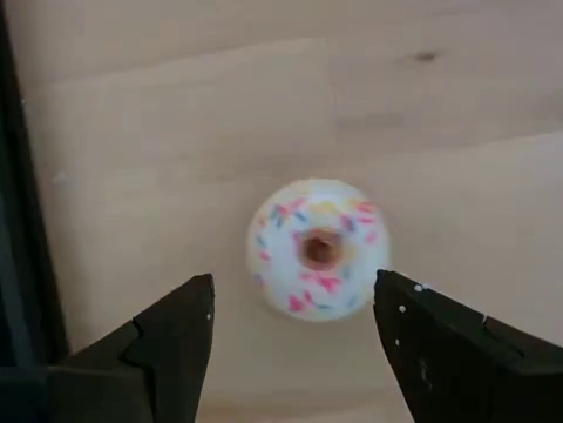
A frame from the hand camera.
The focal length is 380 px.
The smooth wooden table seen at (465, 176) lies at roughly 148 millimeters from the camera.
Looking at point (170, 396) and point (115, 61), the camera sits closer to point (170, 396).
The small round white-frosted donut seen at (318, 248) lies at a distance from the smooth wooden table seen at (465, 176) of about 63 millimeters.
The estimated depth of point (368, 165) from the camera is 146 millimeters.
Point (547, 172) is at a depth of 150 millimeters.
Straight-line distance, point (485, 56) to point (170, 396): 154 millimeters.
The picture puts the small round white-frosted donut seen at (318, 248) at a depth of 139 millimeters.
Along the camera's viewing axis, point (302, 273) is 137 millimeters out.
